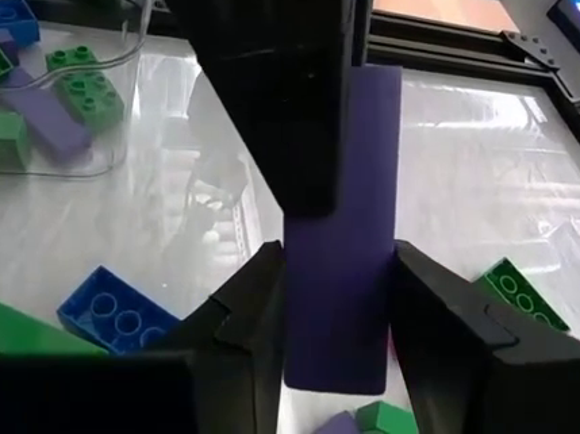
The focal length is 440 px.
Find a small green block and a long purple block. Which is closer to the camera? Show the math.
Small green block: pixel (504, 280), depth ≈ 32.2 cm
Long purple block: pixel (338, 246), depth ≈ 9.7 cm
Compare the depths: 9.7 < 32.2
Closer to the camera: long purple block
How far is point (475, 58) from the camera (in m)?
0.513
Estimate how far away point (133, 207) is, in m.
0.292
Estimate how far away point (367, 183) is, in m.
0.096
